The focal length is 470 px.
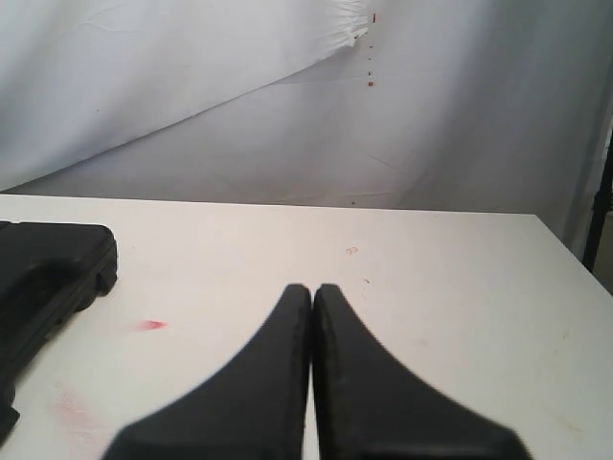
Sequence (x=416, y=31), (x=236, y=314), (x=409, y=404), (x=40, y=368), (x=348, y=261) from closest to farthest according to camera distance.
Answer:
(x=409, y=404) → (x=40, y=368) → (x=236, y=314) → (x=348, y=261) → (x=416, y=31)

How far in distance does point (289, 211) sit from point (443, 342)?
323 millimetres

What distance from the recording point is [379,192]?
1.018 m

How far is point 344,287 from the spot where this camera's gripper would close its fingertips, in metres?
0.404

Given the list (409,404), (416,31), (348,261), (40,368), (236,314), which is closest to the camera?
(409,404)

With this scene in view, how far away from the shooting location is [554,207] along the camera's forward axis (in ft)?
3.353

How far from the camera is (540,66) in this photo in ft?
2.981

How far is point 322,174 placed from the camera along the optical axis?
100.5 cm

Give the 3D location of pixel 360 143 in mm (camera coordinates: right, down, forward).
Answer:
(114, -141, 976)

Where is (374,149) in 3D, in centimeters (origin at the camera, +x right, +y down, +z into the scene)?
(14.4, -12.9, 98.0)

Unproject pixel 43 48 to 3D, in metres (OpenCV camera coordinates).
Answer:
(-0.503, -0.312, 0.914)

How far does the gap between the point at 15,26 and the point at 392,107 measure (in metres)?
0.736

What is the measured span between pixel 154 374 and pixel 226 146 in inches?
25.43

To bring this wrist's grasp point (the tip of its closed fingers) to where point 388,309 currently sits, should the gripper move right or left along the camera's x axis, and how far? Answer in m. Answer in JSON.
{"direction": "right", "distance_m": 0.083}

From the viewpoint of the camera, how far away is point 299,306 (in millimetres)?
101

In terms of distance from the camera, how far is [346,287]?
0.521 metres

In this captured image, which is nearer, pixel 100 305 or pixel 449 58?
pixel 100 305

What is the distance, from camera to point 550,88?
923 millimetres

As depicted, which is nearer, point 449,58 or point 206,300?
point 206,300

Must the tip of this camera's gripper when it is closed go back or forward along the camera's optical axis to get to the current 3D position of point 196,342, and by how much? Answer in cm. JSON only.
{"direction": "forward", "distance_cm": 31.5}

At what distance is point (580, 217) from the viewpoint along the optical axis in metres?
1.028

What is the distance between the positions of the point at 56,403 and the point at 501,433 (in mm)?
400

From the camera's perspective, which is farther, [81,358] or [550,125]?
[550,125]

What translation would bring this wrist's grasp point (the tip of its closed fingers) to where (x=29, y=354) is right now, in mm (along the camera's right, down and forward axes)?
(-217, 78, 252)

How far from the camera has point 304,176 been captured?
3.304 ft

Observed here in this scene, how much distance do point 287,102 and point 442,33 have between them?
31.8 centimetres

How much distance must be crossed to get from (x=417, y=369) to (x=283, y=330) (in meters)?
0.353
